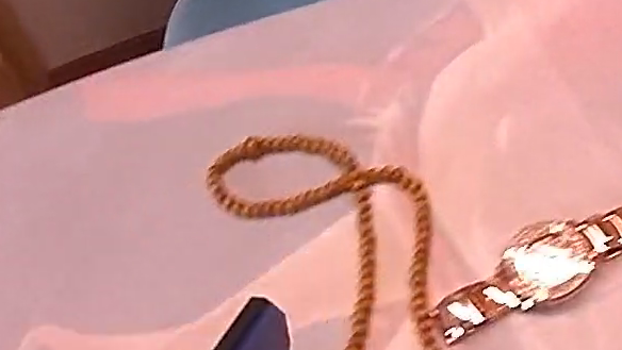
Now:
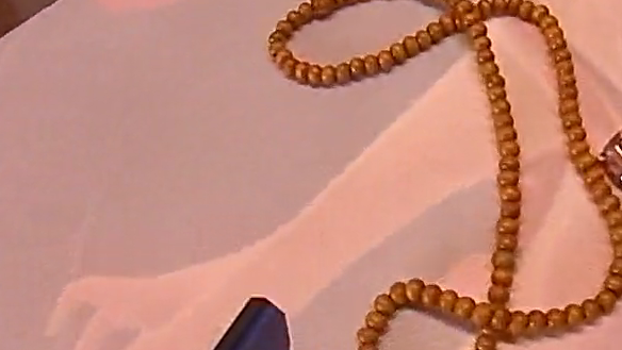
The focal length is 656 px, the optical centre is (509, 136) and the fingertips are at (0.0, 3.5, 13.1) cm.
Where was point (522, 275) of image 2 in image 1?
out of view
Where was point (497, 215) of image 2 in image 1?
[347, 343]
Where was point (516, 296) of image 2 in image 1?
out of view
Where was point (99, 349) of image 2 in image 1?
out of view
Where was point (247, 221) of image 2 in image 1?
[170, 310]
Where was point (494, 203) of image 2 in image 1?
[346, 334]
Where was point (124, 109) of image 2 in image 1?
[92, 201]
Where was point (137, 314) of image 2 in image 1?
out of view
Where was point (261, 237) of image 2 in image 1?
[178, 325]
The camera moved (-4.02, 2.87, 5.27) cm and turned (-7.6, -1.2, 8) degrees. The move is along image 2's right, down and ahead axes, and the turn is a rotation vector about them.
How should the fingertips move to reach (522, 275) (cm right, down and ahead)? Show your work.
In image 1: out of view, so can't triangulate
Depth by eye ≈ 16.6 cm
Right of the camera = (x - centre x) × depth / focal length = (522 - 509) × 16.6 / 656 = 0.3 cm
Down from the camera = (y - centre y) × depth / focal length = (275 - 136) × 16.6 / 656 = 3.5 cm
From the fingertips = (right, down, depth) - fingertips = (0.3, 3.5, 16.6) - (0.0, 3.5, 13.1) = (0.3, 0.0, 3.5) cm
Is that point where the fingertips would close? no
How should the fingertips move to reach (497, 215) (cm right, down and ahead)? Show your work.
In image 1: (347, 343)
Lens distortion: too large to triangulate
Depth by eye ≈ 17.4 cm
Right of the camera = (x - centre x) × depth / focal length = (497 - 509) × 17.4 / 656 = -0.3 cm
Down from the camera = (y - centre y) × depth / focal length = (215 - 136) × 17.4 / 656 = 2.1 cm
From the fingertips = (right, down, depth) - fingertips = (-0.3, 2.1, 17.4) - (0.0, 3.5, 13.1) = (-0.3, -1.4, 4.3) cm
Is that point where the fingertips would close? no
